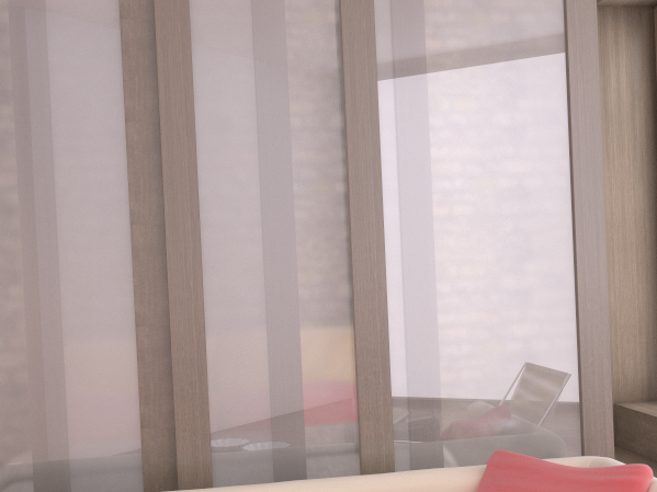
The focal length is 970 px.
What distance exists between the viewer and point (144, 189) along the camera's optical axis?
289cm

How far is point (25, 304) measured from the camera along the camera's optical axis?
2.85m

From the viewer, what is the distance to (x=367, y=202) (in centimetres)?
289

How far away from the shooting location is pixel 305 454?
2.90m

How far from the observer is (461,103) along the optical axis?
9.66 feet

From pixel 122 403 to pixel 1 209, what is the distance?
656mm

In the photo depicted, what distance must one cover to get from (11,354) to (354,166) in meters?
1.13

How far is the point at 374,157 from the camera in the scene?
9.48 feet

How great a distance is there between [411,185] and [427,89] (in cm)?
29

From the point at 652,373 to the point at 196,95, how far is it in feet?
12.0

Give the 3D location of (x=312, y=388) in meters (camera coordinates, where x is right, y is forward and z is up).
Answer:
(-0.05, 2.91, -0.43)

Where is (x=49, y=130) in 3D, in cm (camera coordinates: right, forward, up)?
(-80, 288, 33)

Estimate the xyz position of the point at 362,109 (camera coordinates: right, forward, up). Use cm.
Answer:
(10, 289, 40)

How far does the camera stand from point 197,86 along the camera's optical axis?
9.49 feet

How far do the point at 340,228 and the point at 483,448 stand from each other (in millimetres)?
799

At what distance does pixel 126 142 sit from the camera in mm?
2891

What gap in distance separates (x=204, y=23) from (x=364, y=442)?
1.32 metres

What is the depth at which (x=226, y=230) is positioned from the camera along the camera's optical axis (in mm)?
2888
